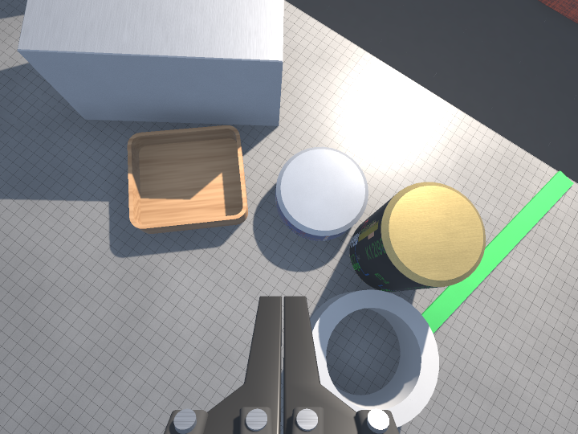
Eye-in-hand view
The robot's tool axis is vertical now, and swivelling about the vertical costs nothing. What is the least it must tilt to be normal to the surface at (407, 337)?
90°
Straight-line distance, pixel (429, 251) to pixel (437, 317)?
12.7 centimetres
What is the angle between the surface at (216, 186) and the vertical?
90°
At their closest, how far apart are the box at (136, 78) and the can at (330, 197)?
4.5 centimetres
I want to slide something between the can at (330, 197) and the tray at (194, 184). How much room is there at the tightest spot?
2.7 centimetres
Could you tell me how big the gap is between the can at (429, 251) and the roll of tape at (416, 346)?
0.5 centimetres
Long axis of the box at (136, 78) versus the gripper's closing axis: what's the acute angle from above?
0°
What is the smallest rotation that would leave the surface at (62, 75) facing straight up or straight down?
90°
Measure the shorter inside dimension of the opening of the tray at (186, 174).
8.5 centimetres
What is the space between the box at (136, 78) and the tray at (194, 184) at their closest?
1.3 centimetres
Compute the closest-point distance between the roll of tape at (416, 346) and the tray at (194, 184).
10.8 centimetres
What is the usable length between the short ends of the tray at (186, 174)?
9.7 centimetres
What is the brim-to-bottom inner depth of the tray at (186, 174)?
2.1 centimetres
